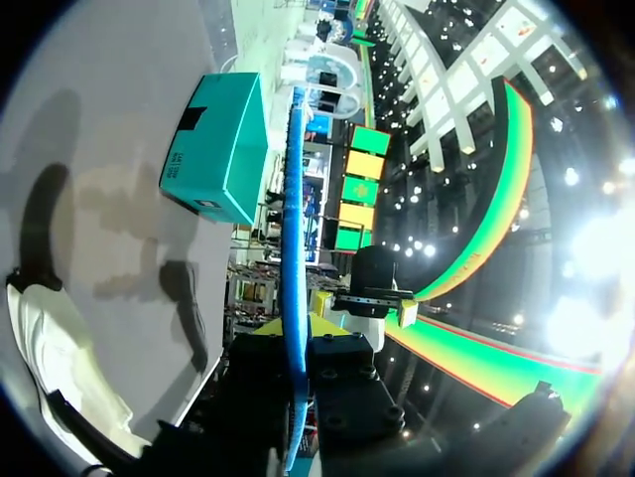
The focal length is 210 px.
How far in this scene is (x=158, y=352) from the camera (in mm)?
316

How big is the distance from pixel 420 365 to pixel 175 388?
6288mm

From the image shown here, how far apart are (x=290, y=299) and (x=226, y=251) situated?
86.8cm

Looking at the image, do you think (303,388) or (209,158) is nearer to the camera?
(303,388)

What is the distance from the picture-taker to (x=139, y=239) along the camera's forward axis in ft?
0.898

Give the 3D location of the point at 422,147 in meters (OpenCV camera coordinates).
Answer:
(3.484, -2.818, 5.462)

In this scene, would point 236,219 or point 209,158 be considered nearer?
point 209,158

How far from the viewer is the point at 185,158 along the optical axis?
0.320 m

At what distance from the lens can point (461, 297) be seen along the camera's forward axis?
4.165m

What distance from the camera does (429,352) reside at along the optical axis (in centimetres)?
393.4

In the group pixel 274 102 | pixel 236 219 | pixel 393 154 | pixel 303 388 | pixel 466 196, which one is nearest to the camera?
pixel 303 388

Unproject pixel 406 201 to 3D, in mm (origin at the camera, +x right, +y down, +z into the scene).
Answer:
(3183, -1220, 6415)

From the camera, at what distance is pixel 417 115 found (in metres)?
5.424

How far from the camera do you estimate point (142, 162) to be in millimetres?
246

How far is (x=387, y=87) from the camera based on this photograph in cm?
693.2

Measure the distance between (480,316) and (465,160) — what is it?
3.915 m

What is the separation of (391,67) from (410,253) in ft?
25.247

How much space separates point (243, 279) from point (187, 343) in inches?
75.28

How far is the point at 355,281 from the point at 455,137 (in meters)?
6.337

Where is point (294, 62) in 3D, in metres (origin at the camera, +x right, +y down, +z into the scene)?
(-0.439, -4.695, 4.151)

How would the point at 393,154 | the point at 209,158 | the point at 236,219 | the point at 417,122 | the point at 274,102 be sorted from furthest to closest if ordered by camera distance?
the point at 393,154 > the point at 417,122 > the point at 274,102 > the point at 236,219 > the point at 209,158

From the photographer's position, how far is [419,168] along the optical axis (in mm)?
5906

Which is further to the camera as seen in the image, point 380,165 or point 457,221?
point 380,165
